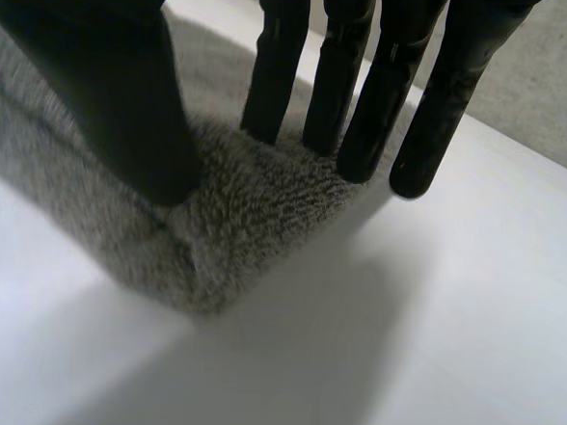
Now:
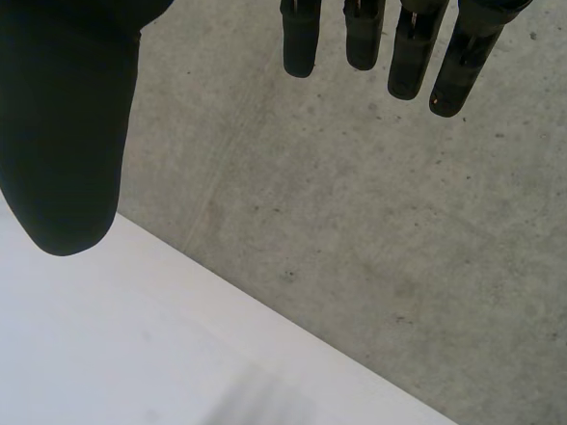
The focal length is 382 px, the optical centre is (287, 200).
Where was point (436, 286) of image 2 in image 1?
out of view
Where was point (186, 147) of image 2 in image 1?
out of view
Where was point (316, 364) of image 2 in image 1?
[509, 149]
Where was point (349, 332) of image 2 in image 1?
[550, 128]
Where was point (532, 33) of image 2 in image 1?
out of view
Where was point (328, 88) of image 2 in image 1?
out of view
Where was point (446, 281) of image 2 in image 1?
out of view
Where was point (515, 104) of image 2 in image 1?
out of view
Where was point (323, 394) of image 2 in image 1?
[523, 167]
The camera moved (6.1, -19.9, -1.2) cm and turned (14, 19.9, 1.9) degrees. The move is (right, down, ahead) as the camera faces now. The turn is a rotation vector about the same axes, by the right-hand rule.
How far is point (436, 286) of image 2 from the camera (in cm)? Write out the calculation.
Same point in image 1: out of view, so can't triangulate
Estimated depth ≈ 62.6 cm
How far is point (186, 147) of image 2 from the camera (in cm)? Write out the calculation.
Same point in image 1: out of view, so can't triangulate
Estimated depth ≈ 73.0 cm
